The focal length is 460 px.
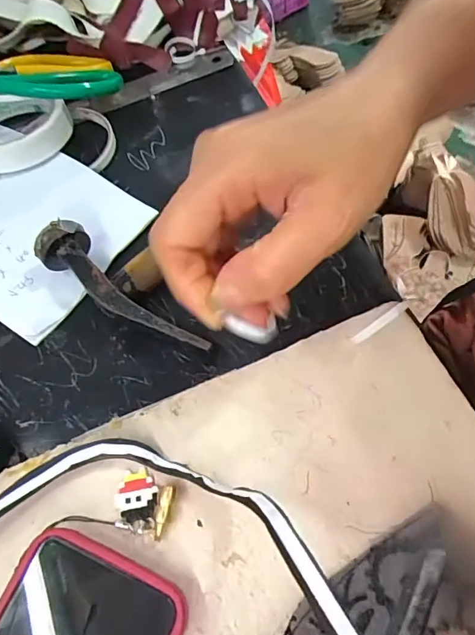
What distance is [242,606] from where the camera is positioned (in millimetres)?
203

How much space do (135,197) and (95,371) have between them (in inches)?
5.53

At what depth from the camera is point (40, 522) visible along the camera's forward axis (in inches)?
8.94

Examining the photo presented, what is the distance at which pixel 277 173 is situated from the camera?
0.543 feet

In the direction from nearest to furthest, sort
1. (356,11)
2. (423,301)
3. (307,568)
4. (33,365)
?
(307,568) → (33,365) → (423,301) → (356,11)

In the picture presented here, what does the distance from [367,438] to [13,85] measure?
0.361 metres

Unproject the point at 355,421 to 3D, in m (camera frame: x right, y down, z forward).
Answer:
(0.060, 0.053, 0.237)

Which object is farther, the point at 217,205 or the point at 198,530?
the point at 198,530

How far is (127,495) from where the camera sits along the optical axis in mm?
229

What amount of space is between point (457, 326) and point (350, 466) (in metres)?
0.203

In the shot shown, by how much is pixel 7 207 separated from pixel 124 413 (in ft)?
0.601

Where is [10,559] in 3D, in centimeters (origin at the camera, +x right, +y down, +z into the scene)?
(-11.1, 11.8, 22.2)

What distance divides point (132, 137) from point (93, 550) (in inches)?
12.26

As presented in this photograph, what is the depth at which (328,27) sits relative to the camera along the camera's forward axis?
169.4 cm

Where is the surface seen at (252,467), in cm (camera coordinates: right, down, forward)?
(0.8, 7.5, 23.0)

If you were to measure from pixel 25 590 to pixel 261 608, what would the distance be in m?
0.105

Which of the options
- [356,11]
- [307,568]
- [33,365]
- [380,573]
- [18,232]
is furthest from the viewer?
[356,11]

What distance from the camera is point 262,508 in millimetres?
194

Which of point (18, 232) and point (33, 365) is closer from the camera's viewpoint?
point (33, 365)

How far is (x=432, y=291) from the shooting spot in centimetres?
102.0

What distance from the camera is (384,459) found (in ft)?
0.744

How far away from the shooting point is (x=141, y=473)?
0.767 ft

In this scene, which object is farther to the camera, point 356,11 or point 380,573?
point 356,11
